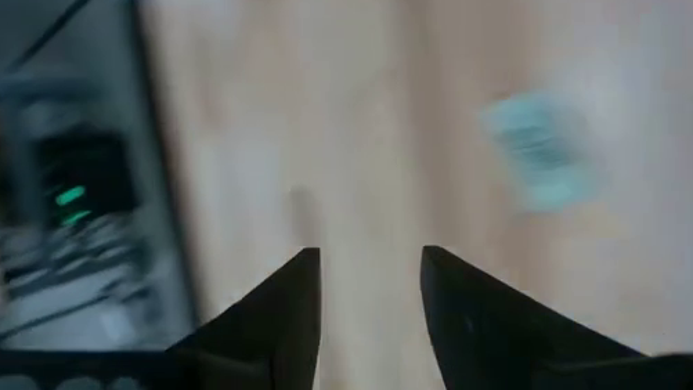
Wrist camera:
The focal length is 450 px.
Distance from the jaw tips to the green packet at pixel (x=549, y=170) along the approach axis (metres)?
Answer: about 0.114 m
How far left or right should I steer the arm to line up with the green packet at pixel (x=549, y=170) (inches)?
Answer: right 3.8 in
